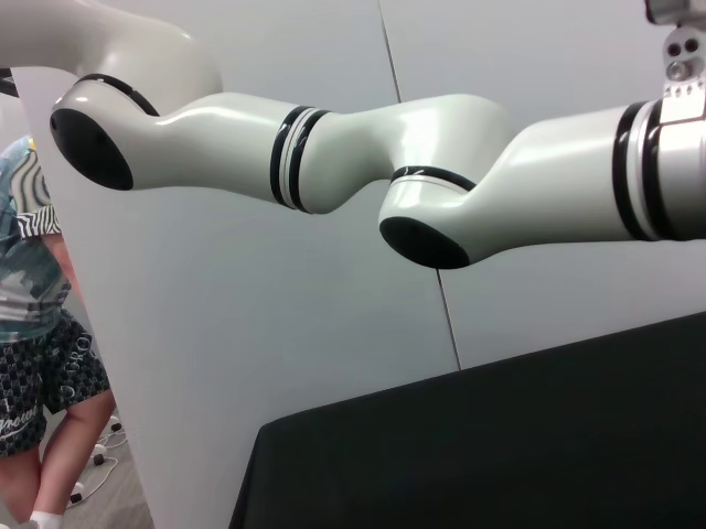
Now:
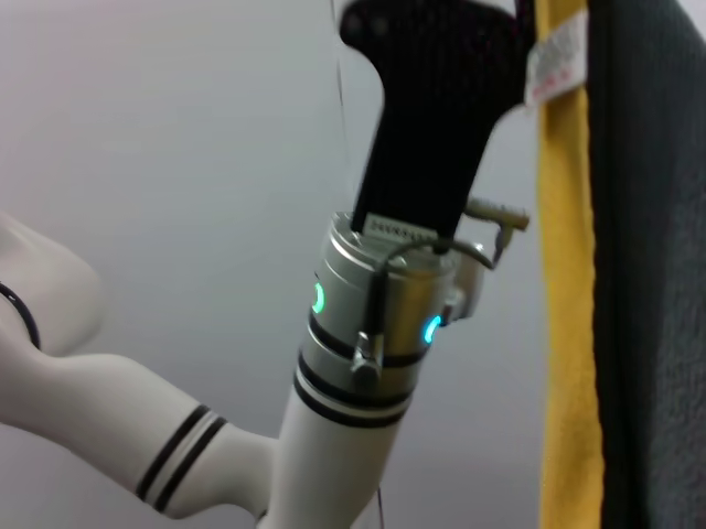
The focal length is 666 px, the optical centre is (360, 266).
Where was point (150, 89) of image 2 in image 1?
out of view
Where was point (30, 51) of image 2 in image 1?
out of view
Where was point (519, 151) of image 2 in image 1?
out of view
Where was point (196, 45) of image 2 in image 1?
out of view
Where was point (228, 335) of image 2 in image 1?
hidden
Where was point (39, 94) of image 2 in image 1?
out of view
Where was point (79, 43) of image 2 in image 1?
out of view
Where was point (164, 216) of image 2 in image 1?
[200, 38]
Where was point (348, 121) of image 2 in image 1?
out of view
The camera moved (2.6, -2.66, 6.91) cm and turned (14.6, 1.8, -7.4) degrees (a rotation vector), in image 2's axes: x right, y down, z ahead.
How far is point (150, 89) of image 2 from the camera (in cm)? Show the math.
Same point in image 1: out of view, so can't triangulate
Depth: about 70.4 cm
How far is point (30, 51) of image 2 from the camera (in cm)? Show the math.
Same point in image 1: out of view, so can't triangulate
Depth: about 70.3 cm
